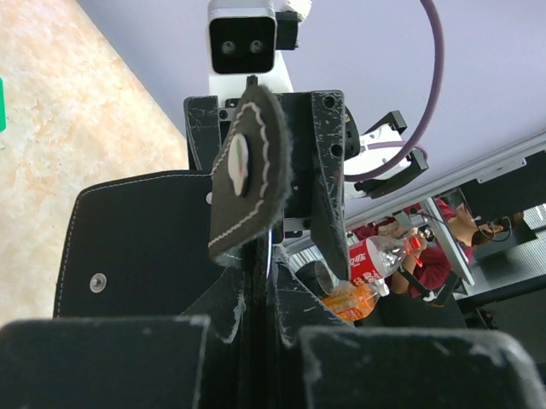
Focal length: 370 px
1. How distant is pixel (374, 258) from pixel (295, 315)? [cm]
Roughly 86.4 cm.
2. I'm checking: pixel (374, 258) further than 150 cm from the camera? Reply YES or NO.
NO
3. Between pixel (141, 38) and pixel (76, 95), how far is it? [cm]
About 27.2 cm.
